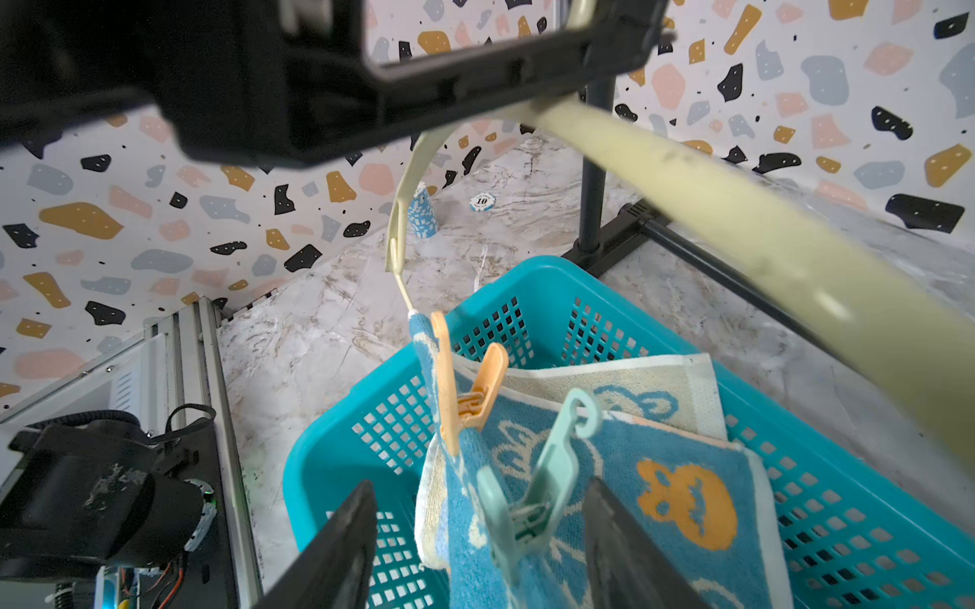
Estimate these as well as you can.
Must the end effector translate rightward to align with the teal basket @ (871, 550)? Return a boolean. True
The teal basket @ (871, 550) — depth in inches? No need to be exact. 7 inches
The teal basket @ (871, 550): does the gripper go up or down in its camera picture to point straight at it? Down
